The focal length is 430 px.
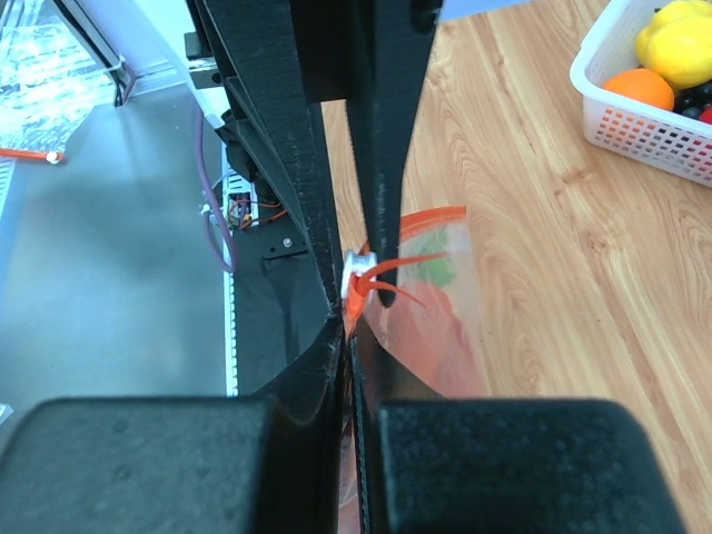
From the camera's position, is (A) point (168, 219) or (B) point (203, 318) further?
(A) point (168, 219)

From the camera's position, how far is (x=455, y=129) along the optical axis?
557 millimetres

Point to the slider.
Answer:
(358, 266)

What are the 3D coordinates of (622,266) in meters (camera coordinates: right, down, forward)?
(0.281, 0.001, 0.442)

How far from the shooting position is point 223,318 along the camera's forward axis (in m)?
0.490

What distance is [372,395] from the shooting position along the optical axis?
0.077 meters

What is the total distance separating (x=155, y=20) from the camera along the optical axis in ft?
1.190

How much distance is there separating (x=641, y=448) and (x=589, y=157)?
560 millimetres

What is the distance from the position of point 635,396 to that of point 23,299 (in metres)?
0.708

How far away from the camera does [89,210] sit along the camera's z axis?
1.972ft

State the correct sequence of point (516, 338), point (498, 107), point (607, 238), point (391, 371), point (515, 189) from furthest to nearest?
1. point (498, 107)
2. point (515, 189)
3. point (607, 238)
4. point (516, 338)
5. point (391, 371)

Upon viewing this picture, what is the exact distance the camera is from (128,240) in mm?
564

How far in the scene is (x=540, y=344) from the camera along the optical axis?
16.68 inches

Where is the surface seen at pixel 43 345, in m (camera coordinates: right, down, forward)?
(-0.373, 0.097, 0.516)

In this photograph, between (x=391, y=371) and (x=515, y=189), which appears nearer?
(x=391, y=371)

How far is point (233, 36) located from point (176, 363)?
1.472 feet

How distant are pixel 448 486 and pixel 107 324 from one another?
574mm

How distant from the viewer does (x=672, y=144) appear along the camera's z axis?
42.5 centimetres
